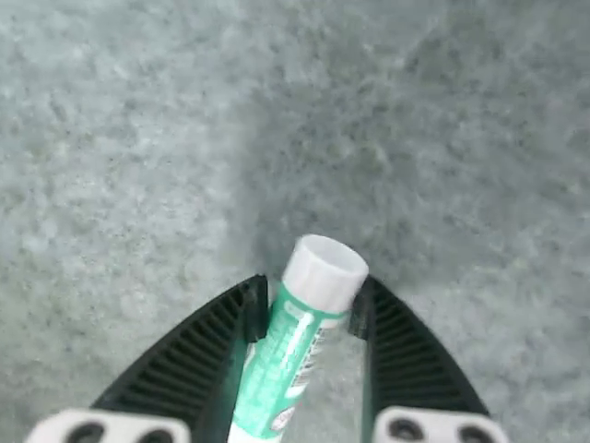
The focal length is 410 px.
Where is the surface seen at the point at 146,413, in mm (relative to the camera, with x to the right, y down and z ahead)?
(-29, 35, 76)

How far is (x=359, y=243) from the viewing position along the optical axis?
127mm

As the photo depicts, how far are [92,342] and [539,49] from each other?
16.6 cm

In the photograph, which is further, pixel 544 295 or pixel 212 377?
pixel 544 295

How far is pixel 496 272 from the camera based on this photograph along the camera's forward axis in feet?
0.408

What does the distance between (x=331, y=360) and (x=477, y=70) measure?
98 mm

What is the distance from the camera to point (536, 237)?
0.396ft

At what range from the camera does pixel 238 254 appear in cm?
13.2

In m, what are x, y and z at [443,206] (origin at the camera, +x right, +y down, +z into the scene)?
(0.041, -0.005, 0.122)

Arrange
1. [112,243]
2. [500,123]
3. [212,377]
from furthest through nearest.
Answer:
[112,243] → [500,123] → [212,377]

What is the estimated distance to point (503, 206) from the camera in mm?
120

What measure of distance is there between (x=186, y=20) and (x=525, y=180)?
107 millimetres

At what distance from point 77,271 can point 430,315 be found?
0.117 meters

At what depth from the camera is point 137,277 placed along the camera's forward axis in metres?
0.138

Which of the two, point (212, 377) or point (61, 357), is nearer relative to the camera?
point (212, 377)

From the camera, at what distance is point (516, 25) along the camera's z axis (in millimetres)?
109

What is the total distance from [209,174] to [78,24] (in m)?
0.059

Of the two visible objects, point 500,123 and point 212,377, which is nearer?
point 212,377

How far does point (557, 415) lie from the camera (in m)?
0.133

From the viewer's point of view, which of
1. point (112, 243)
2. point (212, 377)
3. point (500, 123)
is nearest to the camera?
point (212, 377)

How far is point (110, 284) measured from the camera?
0.140m

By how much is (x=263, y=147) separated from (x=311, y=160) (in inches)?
0.59

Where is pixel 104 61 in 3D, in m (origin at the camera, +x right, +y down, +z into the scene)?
(-0.060, -0.048, 0.125)
